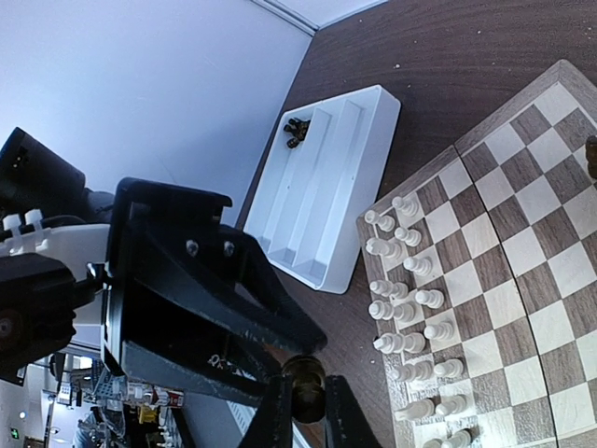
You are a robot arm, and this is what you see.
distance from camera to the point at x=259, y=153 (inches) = 31.2
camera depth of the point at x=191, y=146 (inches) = 27.7
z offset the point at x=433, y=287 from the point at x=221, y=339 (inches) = 4.3
